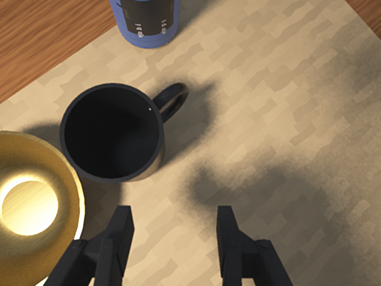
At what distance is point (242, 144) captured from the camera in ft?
0.894

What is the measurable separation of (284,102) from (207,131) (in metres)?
0.093

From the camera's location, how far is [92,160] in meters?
0.213

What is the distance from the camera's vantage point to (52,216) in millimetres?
242

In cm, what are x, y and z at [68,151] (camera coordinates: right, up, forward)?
(-7.8, -0.6, 16.4)

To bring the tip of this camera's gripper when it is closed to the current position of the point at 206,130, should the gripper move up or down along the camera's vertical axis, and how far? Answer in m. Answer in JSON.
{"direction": "up", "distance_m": 0.058}

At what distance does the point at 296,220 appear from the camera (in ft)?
0.874

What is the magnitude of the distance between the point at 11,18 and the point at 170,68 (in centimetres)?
17.6

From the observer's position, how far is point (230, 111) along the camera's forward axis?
27.6 cm

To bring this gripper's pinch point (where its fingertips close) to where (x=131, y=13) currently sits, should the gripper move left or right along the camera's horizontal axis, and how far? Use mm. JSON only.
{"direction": "left", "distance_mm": 41}

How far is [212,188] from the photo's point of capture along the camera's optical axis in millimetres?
263

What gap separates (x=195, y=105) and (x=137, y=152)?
0.079 m

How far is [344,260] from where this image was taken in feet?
0.869

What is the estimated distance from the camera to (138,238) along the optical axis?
9.86 inches

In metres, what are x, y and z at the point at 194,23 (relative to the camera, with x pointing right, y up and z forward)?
(0.005, 0.134, 0.287)

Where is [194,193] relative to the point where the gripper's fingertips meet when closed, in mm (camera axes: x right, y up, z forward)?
(14, -7, 108)

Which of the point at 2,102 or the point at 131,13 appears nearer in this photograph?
the point at 131,13

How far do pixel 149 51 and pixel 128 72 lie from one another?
0.033 m

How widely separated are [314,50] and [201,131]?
0.163 meters

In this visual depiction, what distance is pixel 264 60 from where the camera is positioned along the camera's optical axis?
288 millimetres

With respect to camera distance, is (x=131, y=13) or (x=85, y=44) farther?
(x=85, y=44)

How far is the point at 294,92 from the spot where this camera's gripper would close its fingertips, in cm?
21.0

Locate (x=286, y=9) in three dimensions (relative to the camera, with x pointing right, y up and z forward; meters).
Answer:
(0.113, 0.157, 0.300)

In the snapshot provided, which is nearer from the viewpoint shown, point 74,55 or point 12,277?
point 12,277
